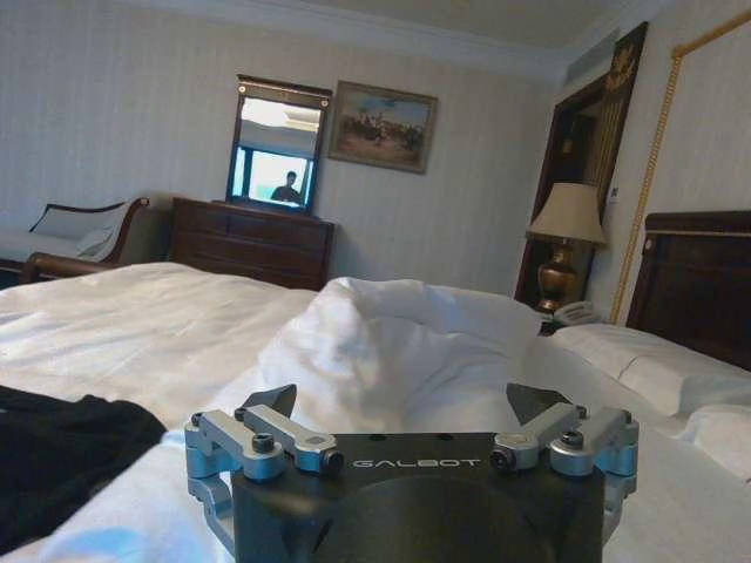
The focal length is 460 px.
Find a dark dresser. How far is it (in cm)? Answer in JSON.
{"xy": [279, 249], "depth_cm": 335.6}
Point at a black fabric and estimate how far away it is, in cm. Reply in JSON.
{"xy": [63, 448], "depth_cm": 49.2}
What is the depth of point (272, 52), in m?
3.618
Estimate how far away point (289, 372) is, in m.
0.375
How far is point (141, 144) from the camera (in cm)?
370.2
